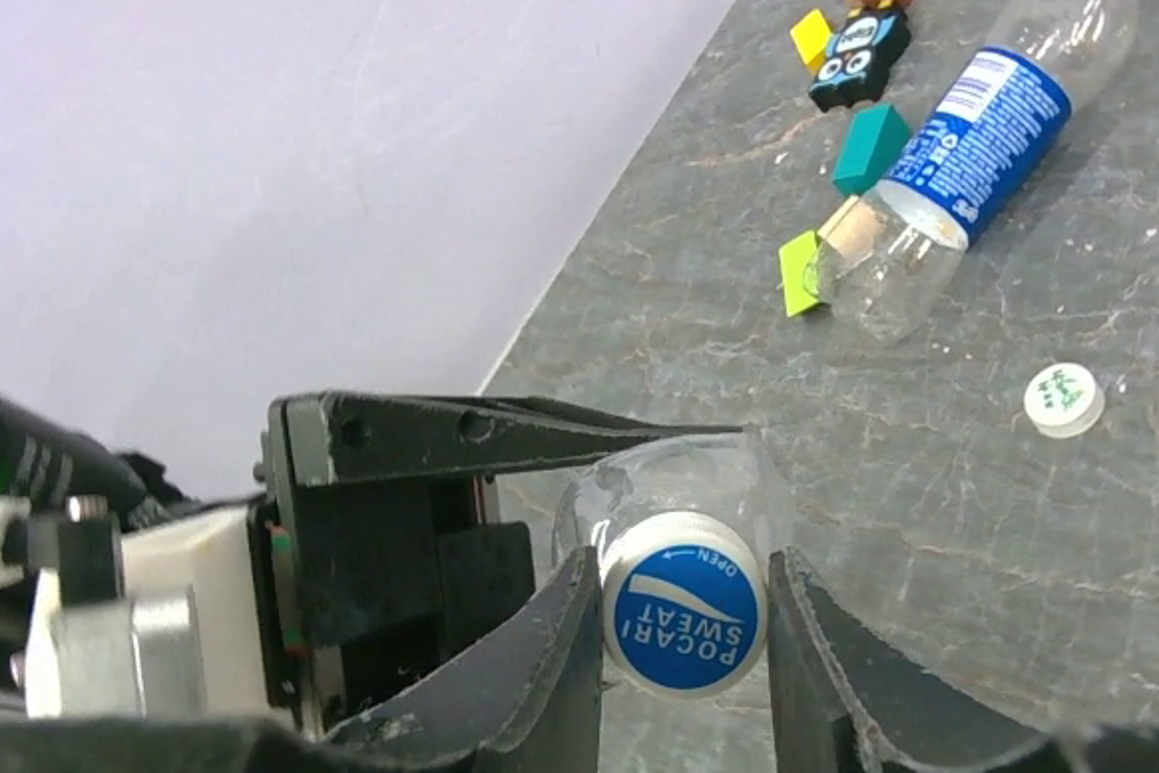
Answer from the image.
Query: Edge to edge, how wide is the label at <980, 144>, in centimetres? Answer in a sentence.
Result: The real-world width of the label at <980, 144> is close to 5.3 centimetres.
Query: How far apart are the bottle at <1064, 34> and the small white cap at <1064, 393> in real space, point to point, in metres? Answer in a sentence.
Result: The actual distance between the bottle at <1064, 34> and the small white cap at <1064, 393> is close to 0.176 metres.
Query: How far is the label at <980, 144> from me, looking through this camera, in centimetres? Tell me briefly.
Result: The depth of the label at <980, 144> is 39.3 centimetres.
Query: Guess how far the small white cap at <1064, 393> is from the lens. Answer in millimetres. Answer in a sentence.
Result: The camera sees the small white cap at <1064, 393> at a depth of 355 millimetres.
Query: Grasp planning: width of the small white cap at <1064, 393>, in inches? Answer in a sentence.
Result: In reality, the small white cap at <1064, 393> is 1.2 inches wide.
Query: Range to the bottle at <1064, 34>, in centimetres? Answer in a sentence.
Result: The bottle at <1064, 34> appears at a camera distance of 39.6 centimetres.
